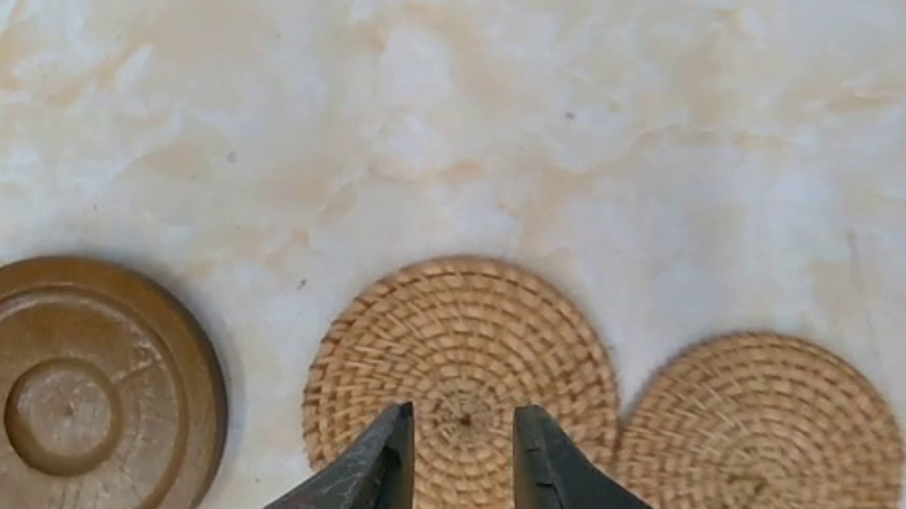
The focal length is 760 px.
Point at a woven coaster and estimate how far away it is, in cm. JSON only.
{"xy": [762, 442], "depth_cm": 25.9}
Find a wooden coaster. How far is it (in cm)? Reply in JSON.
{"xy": [64, 394], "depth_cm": 25.8}
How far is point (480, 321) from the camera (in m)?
0.258
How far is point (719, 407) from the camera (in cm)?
25.8
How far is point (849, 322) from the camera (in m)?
0.261
